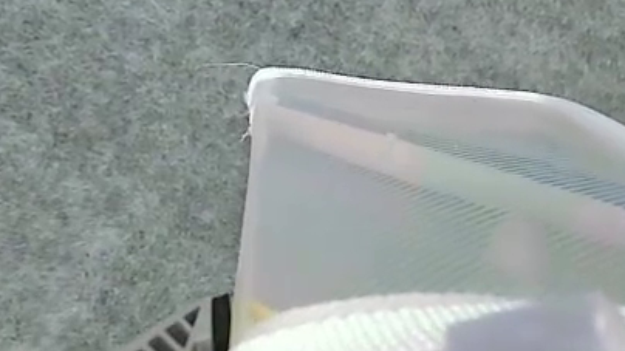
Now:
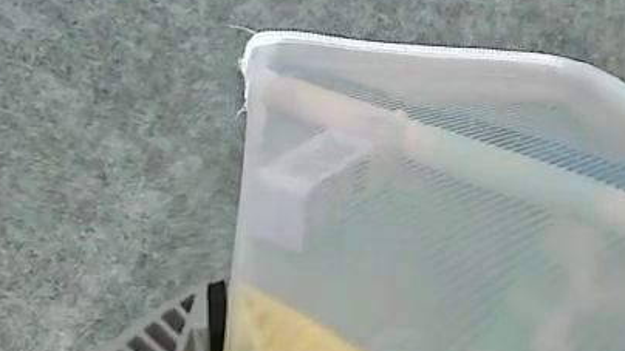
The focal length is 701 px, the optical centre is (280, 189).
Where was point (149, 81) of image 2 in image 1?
[106, 124]
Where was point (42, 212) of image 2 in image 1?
[3, 253]
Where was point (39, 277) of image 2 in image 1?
[0, 318]
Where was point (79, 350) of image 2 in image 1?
out of view
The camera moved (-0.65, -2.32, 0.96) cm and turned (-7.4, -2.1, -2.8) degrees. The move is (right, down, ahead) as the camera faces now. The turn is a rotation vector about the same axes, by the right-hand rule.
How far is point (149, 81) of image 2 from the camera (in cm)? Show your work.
In image 1: (106, 124)
Lens distortion: small
With the camera's turn undone = (106, 124) rotated by (7.4, 2.1, 2.8) degrees = (135, 24)
Shift in y = 24 - 81 = -57 px
Pixels from centre = 24 - 189 = -165 px
Depth = (focal length · move down - pixels from centre · move ahead) / shift = (701 · (-2.32) - (-165) · 0.96) / (-57) = (-1626.32 - (-158.4)) / (-57) = -1467.92 / (-57) = 25.8 cm
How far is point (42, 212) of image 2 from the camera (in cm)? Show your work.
In image 1: (3, 253)
Lens distortion: small
With the camera's turn undone = (3, 253) rotated by (7.4, 2.1, 2.8) degrees = (32, 149)
Shift in y = 149 - 212 = -63 px
Pixels from centre = 149 - 189 = -40 px
Depth = (focal length · move down - pixels from centre · move ahead) / shift = (701 · (-2.32) - (-40) · 0.96) / (-63) = (-1626.32 - (-38.4)) / (-63) = -1587.92 / (-63) = 25.2 cm
